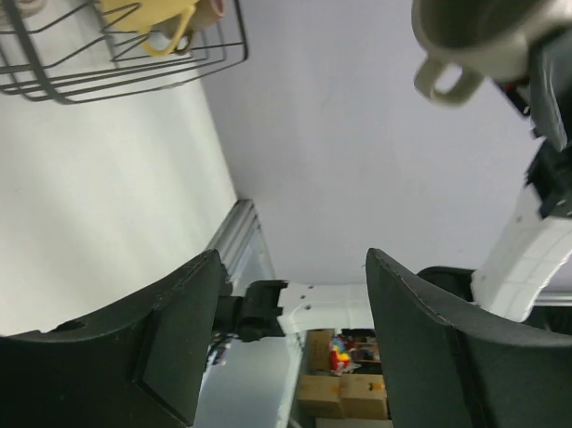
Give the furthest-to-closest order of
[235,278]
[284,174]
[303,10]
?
[284,174]
[235,278]
[303,10]

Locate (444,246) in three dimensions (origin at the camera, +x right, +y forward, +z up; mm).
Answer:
(352, 803, -72)

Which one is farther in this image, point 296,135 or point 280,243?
point 280,243

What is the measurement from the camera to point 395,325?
10.5cm

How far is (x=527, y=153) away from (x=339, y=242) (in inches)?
16.56

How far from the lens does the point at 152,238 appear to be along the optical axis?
0.504 meters

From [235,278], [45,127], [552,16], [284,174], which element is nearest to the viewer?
[552,16]

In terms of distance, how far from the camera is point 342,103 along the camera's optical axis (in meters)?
0.685

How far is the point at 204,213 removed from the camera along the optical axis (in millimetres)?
646

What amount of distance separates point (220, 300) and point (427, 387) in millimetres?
556

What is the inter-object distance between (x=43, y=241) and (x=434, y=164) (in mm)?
648

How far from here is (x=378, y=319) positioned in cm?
12.6

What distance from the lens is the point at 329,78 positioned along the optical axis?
66.6 centimetres

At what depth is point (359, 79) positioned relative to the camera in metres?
0.654

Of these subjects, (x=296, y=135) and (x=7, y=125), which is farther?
(x=296, y=135)

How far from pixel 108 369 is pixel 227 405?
0.709 meters

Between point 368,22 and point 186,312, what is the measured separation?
630mm

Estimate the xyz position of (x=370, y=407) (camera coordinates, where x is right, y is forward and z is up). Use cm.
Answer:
(81.8, 349.0, -186.9)

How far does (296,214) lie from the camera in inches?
33.41

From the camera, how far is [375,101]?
0.669 m

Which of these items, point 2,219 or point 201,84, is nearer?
point 2,219

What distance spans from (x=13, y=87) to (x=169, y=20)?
0.200 metres

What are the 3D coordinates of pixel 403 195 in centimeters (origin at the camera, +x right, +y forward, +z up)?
(24.6, 75.8, 3.9)
